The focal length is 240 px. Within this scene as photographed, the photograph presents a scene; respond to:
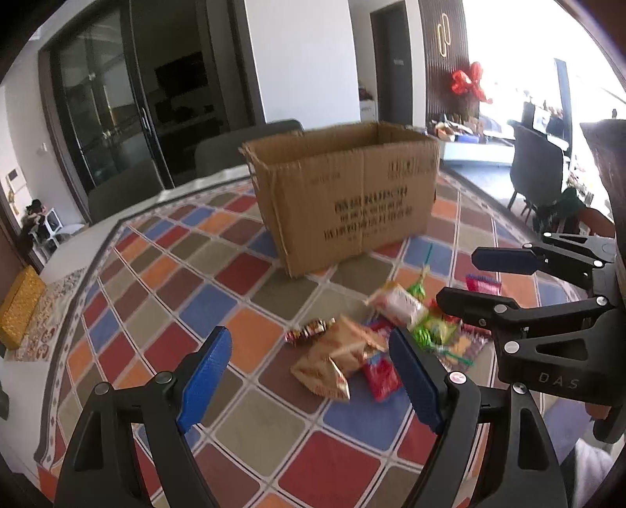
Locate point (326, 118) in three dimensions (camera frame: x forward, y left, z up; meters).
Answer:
(1.289, -0.102, 0.909)

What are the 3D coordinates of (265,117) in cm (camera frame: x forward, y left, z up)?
(119.8, 25.8, 87.1)

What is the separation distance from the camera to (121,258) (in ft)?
1.356

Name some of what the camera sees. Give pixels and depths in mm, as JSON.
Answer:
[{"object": "crinkled tan snack bag", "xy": [337, 362], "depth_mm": 184}]

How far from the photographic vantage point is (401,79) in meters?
2.260

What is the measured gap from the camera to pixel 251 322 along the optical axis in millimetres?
271

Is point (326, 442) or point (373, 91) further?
point (373, 91)

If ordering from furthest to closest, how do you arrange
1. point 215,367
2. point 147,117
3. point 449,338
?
point 147,117
point 449,338
point 215,367

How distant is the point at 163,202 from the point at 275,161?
0.458 metres

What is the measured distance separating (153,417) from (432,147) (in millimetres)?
337

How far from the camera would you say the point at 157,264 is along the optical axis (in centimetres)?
37.6

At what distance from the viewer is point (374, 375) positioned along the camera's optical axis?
193 millimetres

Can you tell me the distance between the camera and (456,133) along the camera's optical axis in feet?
5.844

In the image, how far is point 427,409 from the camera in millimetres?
65

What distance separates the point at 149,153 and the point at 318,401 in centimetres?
178.0

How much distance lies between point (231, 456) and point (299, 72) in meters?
1.560

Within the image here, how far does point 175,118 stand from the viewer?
2533mm

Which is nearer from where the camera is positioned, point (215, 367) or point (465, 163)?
point (215, 367)
